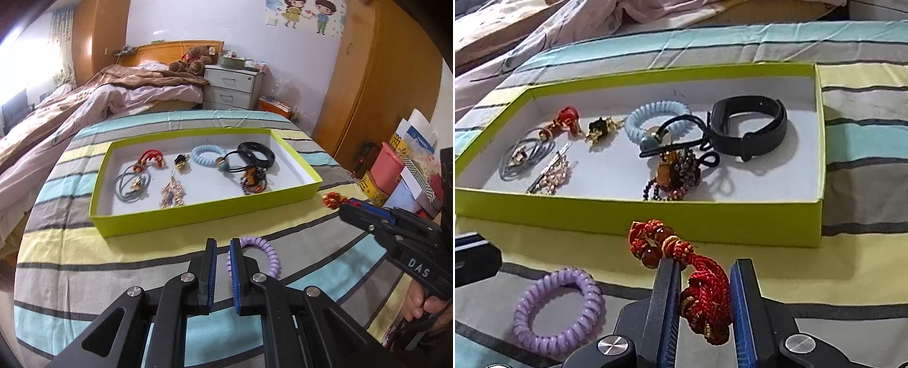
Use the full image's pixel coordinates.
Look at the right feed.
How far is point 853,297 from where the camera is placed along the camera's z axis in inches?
6.34

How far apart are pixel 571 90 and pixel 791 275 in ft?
0.872

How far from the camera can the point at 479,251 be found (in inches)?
6.59

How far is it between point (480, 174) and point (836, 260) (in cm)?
28.5

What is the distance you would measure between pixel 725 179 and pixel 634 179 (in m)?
0.062

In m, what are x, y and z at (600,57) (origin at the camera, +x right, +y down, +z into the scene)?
(-0.103, -0.158, 0.456)

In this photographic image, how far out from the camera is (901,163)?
213 mm

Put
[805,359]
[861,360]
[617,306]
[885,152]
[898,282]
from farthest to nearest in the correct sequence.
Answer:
[885,152] > [617,306] > [898,282] > [861,360] > [805,359]

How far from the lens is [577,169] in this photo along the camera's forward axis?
0.283 metres

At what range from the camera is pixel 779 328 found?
0.084 m

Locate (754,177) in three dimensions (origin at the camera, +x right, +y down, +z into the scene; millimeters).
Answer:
(46, -4, 235)

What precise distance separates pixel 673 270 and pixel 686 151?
125mm

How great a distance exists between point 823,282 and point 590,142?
214 mm

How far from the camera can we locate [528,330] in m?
0.182

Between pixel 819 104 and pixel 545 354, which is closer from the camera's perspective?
pixel 545 354

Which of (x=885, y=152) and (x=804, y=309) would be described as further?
(x=885, y=152)

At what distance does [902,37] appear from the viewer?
34.5 centimetres

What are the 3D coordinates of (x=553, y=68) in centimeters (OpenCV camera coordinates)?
(-17.3, -15.3, 47.8)

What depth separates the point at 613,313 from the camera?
18.5cm

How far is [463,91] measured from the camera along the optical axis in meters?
0.675

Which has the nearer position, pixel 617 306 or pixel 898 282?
pixel 898 282

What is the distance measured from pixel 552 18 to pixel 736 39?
1.845 ft

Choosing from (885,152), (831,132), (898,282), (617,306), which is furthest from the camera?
(831,132)
